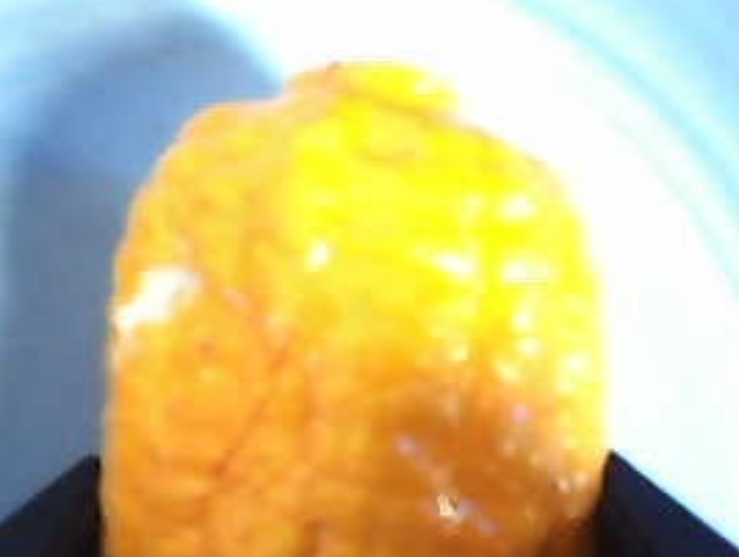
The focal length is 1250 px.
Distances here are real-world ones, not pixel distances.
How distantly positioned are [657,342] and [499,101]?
45 mm

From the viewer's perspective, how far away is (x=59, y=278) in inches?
6.27

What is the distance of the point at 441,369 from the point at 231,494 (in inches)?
0.71

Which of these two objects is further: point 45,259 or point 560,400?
point 45,259

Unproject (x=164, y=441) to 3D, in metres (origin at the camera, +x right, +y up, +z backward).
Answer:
(-0.016, -0.012, -0.097)

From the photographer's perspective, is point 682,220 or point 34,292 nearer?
point 34,292

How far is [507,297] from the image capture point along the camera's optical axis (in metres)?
0.098

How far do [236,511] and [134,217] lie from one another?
0.090 feet

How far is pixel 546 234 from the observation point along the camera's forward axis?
0.337ft

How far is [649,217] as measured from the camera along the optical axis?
0.621ft

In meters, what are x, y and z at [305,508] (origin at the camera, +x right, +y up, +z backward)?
(-0.005, -0.016, -0.092)

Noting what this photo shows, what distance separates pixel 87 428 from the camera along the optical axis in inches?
6.36

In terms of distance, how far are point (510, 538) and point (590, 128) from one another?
10.0cm

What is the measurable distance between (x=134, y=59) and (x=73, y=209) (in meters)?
0.021

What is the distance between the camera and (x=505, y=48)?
0.581 feet

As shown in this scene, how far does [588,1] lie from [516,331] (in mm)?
91

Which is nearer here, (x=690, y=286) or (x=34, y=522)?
(x=34, y=522)

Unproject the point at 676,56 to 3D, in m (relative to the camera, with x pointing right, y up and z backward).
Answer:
(0.044, 0.032, -0.180)

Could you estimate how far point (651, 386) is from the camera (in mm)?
191

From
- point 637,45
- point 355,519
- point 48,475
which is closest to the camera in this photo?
point 355,519

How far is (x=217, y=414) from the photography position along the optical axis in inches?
3.74

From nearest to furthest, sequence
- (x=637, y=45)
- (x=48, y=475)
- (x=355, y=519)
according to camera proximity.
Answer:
1. (x=355, y=519)
2. (x=48, y=475)
3. (x=637, y=45)

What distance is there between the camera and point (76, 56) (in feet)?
0.513
